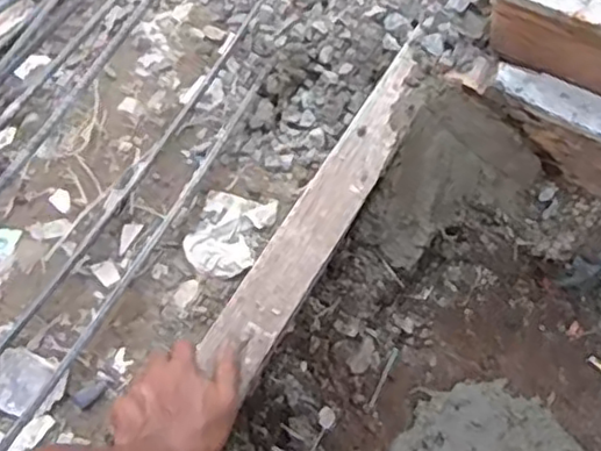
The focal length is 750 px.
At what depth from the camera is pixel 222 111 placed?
40.15 inches

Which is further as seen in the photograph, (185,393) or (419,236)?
(419,236)

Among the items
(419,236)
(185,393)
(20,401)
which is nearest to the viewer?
(185,393)

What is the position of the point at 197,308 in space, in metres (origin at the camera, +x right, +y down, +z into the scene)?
(-0.122, 0.098, 0.884)

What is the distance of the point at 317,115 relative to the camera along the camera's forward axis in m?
1.003

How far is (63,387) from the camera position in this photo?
83.8 centimetres

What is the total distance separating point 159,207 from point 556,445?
1.865 feet

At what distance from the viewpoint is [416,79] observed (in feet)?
2.986

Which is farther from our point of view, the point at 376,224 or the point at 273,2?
the point at 273,2

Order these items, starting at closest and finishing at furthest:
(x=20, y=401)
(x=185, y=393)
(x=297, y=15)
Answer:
(x=185, y=393)
(x=20, y=401)
(x=297, y=15)

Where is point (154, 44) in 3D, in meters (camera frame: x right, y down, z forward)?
(-0.207, -0.255, 1.063)

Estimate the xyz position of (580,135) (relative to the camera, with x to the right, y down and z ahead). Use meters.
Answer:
(0.328, -0.106, 0.874)

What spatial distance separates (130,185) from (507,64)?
483 mm

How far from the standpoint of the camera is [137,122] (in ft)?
3.309

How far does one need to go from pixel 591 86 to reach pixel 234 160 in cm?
44.8

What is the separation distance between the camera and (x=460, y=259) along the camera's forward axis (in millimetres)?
1002

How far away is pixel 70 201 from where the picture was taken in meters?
0.946

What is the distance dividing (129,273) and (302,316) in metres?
0.209

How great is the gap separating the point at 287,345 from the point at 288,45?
415 mm

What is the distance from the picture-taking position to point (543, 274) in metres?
0.990

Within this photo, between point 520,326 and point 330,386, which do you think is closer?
point 330,386

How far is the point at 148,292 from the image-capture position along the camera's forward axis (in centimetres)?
89.3

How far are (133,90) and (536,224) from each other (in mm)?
570
